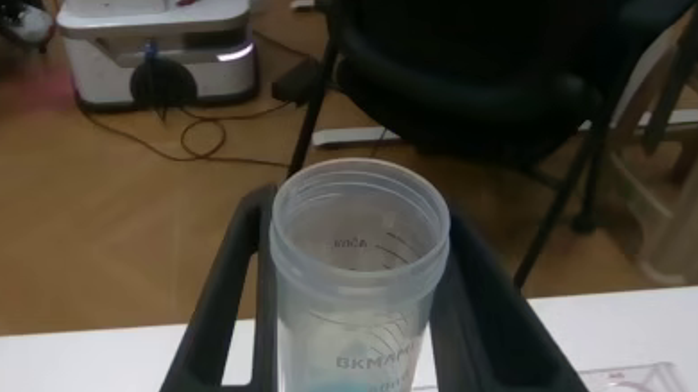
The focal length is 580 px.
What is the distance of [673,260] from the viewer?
1.308 meters

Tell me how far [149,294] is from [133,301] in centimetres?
3.8

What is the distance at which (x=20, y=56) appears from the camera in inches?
80.74

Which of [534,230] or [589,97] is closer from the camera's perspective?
[589,97]

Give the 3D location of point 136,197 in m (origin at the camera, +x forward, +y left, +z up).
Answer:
(1.487, 0.561, -0.005)

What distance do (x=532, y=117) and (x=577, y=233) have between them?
675mm

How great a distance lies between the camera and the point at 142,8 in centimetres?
166.1

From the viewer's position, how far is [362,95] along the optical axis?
1.084 metres

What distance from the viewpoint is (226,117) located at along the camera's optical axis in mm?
1785

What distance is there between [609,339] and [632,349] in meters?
0.013

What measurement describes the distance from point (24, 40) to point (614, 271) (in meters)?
1.716

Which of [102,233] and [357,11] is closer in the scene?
[357,11]

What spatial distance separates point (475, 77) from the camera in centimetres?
93.3

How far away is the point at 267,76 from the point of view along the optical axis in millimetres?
2004

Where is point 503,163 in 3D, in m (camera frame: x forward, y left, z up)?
(1.008, -0.259, 0.053)

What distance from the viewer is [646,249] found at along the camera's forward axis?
1.352 meters

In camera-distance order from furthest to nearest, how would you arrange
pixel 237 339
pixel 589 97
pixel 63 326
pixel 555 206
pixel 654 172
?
pixel 654 172, pixel 63 326, pixel 555 206, pixel 589 97, pixel 237 339

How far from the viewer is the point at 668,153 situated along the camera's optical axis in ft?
5.455

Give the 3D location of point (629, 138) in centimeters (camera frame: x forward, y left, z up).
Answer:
(145.3, -66.7, 13.4)

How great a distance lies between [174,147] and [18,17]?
58.9 cm

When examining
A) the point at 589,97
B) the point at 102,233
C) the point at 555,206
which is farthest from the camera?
the point at 102,233

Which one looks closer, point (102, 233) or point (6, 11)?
point (102, 233)

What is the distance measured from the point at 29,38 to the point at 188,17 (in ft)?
1.584
